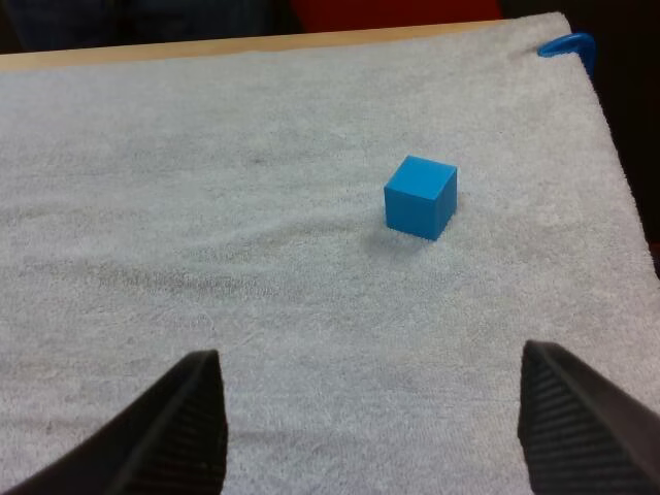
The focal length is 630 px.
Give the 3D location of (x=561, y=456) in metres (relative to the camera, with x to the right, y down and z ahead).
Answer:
(0.035, 0.032, 0.100)

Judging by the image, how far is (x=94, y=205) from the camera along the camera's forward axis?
0.520m

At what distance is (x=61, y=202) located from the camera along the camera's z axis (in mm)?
528

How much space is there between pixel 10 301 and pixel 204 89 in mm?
289

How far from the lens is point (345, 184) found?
504 mm

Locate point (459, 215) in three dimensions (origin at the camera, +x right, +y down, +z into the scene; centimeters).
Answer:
(9.0, -3.1, 46.3)

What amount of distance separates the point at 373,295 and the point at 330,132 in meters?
0.197

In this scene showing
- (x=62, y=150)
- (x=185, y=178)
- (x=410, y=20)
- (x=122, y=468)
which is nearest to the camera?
(x=122, y=468)

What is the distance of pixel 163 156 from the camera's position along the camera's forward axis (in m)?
0.560

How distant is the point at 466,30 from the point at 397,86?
0.409 ft

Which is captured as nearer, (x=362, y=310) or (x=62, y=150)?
(x=362, y=310)

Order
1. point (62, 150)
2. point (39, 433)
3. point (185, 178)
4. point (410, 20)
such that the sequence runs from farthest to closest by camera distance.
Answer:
point (410, 20)
point (62, 150)
point (185, 178)
point (39, 433)

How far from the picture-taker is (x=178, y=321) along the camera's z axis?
1.383 ft

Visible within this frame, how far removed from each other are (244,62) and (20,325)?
36.0cm

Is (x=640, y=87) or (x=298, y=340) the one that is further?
(x=640, y=87)

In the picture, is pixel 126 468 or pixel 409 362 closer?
pixel 126 468

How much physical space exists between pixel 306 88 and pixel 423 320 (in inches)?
12.14

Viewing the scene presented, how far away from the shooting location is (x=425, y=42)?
2.125ft

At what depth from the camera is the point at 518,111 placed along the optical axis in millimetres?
546

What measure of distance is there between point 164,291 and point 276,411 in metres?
0.134

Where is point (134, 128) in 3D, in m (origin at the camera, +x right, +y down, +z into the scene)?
(-0.192, -0.122, 0.597)

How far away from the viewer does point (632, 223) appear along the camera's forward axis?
1.434 ft

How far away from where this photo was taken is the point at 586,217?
17.57 inches
